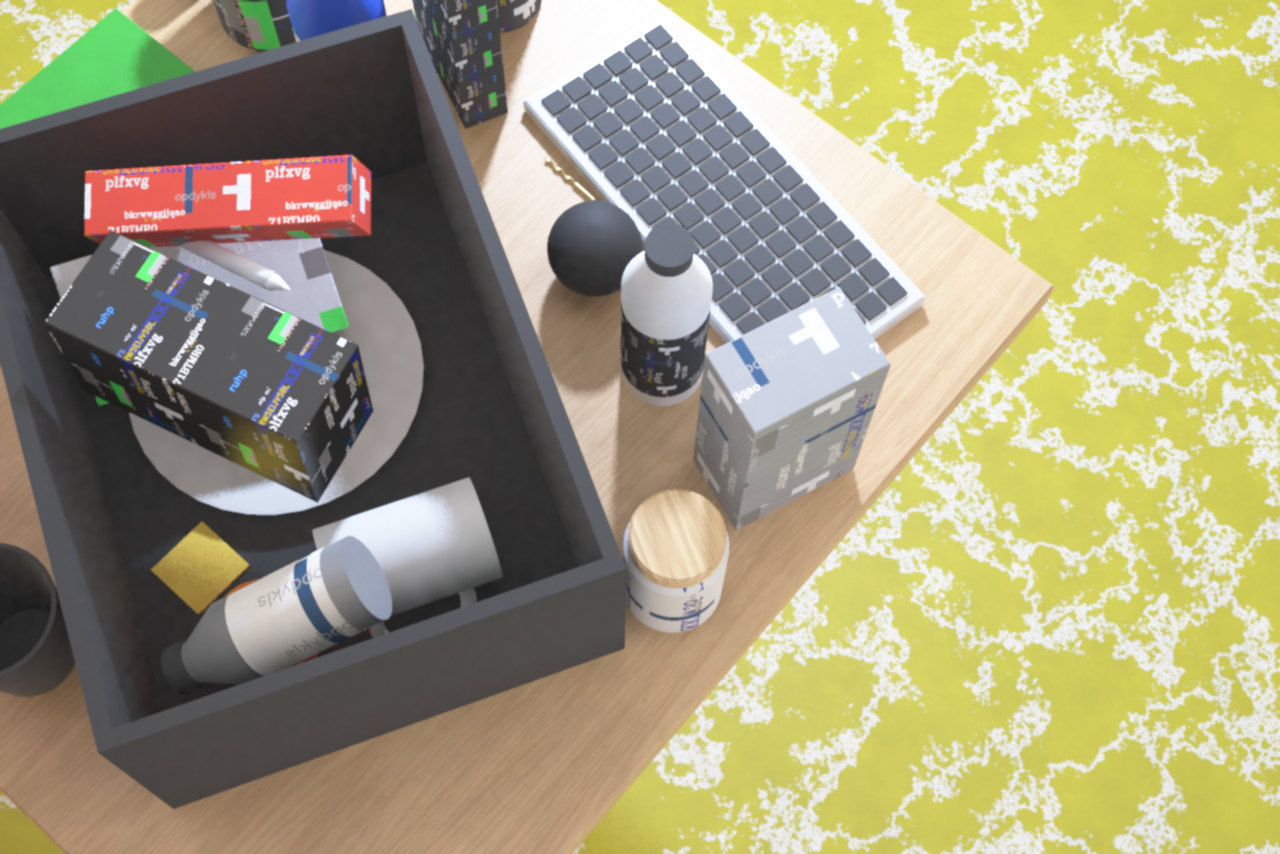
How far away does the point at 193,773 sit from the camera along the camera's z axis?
1.016m

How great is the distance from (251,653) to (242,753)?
0.069 meters

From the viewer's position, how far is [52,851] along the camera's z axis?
1.840 meters

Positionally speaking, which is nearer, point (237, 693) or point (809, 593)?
point (237, 693)

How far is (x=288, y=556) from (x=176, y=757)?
19.1cm

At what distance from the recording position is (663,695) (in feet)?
3.622

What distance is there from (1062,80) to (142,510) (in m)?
1.490

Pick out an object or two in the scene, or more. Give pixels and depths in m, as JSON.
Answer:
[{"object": "bottle", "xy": [282, 618], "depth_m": 0.981}]

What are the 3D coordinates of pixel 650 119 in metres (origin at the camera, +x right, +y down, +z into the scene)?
(0.008, -0.224, 1.250)

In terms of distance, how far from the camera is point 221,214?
1045 millimetres

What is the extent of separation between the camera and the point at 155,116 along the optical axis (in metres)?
1.089

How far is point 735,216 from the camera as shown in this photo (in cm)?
122.0

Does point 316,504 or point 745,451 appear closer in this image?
point 745,451

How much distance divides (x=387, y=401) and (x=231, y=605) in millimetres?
218

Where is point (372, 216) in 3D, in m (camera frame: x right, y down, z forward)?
(-0.192, -0.151, 1.232)

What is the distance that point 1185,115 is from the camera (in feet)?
7.268

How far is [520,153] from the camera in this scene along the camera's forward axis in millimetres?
1257
